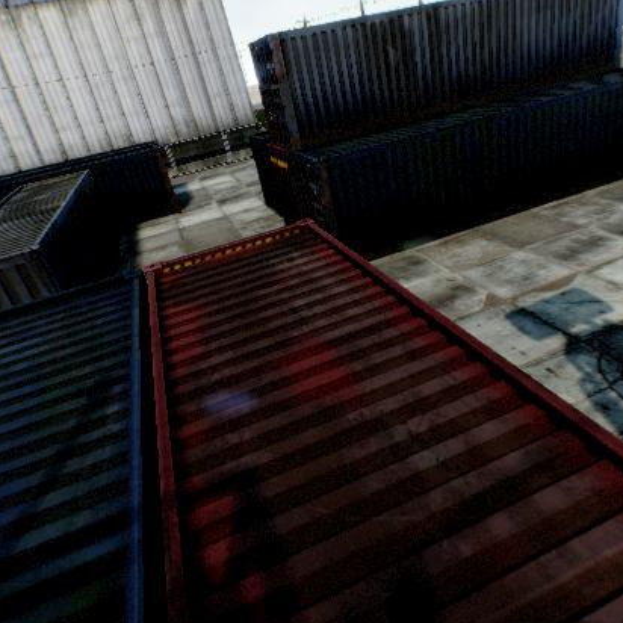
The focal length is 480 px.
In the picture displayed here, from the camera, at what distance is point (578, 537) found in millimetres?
2296

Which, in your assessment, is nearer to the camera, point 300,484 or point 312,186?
point 300,484

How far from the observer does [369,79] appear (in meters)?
14.1

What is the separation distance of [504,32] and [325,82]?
6.11 meters

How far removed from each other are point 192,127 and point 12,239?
1018 inches

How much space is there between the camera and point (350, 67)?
13844mm

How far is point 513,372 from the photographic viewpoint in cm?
332

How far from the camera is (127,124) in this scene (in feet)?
110

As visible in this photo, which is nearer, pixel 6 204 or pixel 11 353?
pixel 11 353

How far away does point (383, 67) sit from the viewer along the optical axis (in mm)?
14103

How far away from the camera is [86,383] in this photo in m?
4.72

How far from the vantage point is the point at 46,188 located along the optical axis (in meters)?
18.5

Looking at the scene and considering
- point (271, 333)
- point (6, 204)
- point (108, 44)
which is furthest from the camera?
point (108, 44)

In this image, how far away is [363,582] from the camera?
235 cm

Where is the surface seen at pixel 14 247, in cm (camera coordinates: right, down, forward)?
(-626, -135, 1062)

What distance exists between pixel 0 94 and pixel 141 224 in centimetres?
1712

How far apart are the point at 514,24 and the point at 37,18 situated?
3000cm

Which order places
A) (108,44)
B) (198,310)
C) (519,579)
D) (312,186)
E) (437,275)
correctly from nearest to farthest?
(519,579), (198,310), (437,275), (312,186), (108,44)

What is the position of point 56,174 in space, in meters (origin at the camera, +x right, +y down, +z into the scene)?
(-10.96, -5.91, 21.60)

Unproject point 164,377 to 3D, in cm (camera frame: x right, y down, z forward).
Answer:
(-127, 58, 430)

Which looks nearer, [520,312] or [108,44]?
[520,312]

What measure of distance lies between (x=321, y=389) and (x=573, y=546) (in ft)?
6.72

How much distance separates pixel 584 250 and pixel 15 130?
34.3 metres
